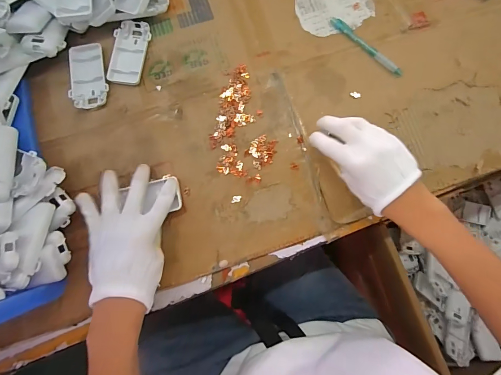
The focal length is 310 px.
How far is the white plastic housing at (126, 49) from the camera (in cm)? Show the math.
Edge pixels: (135, 21), (123, 85)
Physical size across the view ≈ 9.5 cm
Size in the image = √((135 - 123)² + (85 - 21)²) = 65 px
Distance = focal length · physical size / size in the image = 310 · 9.5 / 65 = 45.3 cm
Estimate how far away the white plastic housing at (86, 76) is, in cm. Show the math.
Edge pixels: (89, 43), (89, 110)
Physical size across the view ≈ 9.5 cm
Size in the image = 110 - 43 = 67 px
Distance = focal length · physical size / size in the image = 310 · 9.5 / 67 = 44.0 cm
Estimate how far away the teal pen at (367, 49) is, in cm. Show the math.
Edge pixels: (330, 18), (401, 75)
Physical size across the view ≈ 13.4 cm
Size in the image = √((401 - 330)² + (75 - 18)²) = 91 px
Distance = focal length · physical size / size in the image = 310 · 13.4 / 91 = 45.6 cm
